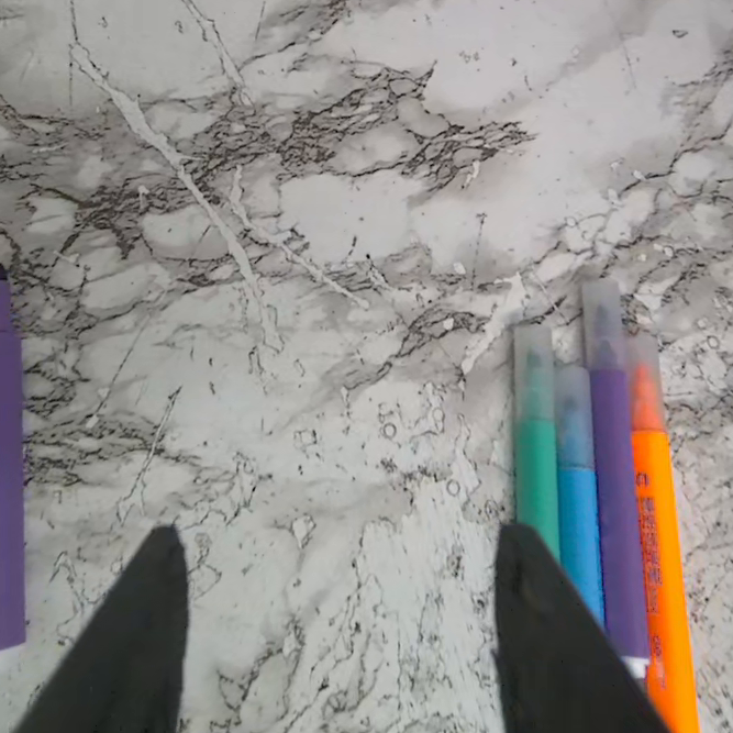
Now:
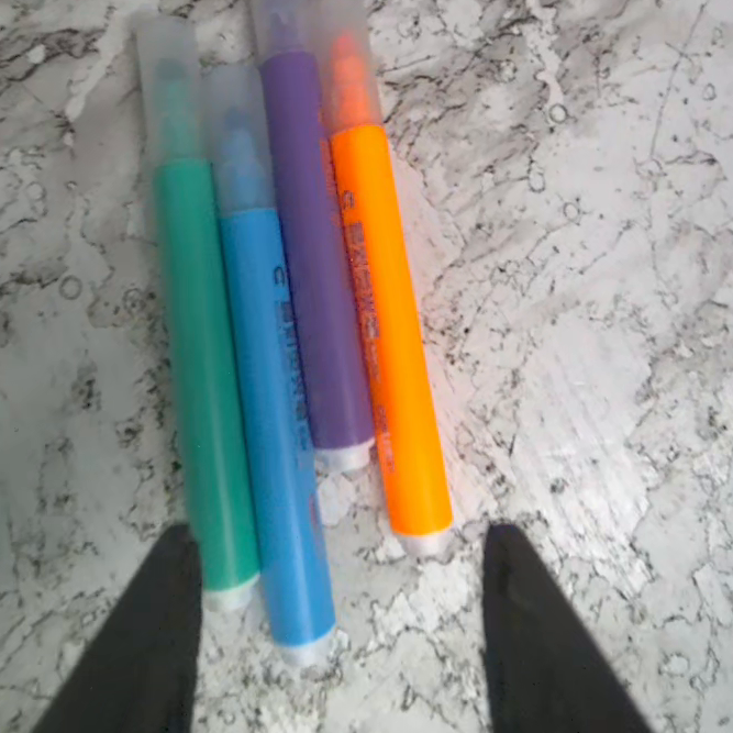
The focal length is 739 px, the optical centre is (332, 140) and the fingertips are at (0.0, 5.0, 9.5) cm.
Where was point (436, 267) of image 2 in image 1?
[688, 545]
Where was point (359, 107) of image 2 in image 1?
[653, 417]
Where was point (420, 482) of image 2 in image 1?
[682, 703]
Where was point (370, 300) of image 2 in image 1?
[654, 555]
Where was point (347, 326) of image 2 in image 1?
[637, 570]
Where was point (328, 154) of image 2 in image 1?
[632, 444]
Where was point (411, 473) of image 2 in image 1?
[677, 693]
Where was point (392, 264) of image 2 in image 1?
[669, 534]
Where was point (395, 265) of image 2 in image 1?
[671, 535]
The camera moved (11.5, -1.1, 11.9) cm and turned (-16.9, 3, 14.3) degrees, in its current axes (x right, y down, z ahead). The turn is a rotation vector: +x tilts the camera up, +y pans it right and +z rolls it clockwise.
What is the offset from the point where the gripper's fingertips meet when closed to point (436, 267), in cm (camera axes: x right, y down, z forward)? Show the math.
Same point in image 1: (688, 545)
Lens distortion: small
Without the rotation = (688, 545) rotated by (16.9, -3, -14.3) degrees = (666, 209)
Shift in x = 666 - 436 = 230 px
Pixels from centre = 666 - 332 = 334 px
Depth = (focal length × move right - pixels from centre × move ahead) / shift = (739 × 11.5 - 334 × 11.9) / 230 = (8498.5 - 3974.6) / 230 = 4523.9 / 230 = 19.7 cm
Right of the camera ≈ 2.8 cm
Down from the camera ≈ 3.2 cm
Offset = (right, down, depth) - fingertips = (2.8, 3.2, 19.7) - (0.0, 5.0, 9.5) = (2.8, -1.8, 10.2) cm
Between the fingers? no
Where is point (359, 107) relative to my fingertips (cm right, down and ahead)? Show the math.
Same point in image 1: (653, 417)
Lens distortion: small
Without the rotation = (653, 417) rotated by (16.9, -3, -14.3) degrees = (622, 110)
Shift in x = 622 - 359 = 263 px
Pixels from centre = 622 - 332 = 290 px
Depth = (focal length × move right - pixels from centre × move ahead) / shift = (739 × 11.5 - 290 × 11.9) / 263 = (8498.5 - 3451) / 263 = 5047.5 / 263 = 19.2 cm
Right of the camera = (x - centre x) × depth / focal length = (359 - 332) × 19.2 / 739 = 0.7 cm
Down from the camera = (y - centre y) × depth / focal length = (107 - 140) × 19.2 / 739 = -0.9 cm
Offset = (right, down, depth) - fingertips = (0.7, -0.9, 19.2) - (0.0, 5.0, 9.5) = (0.7, -5.9, 9.7) cm
Between the fingers? no
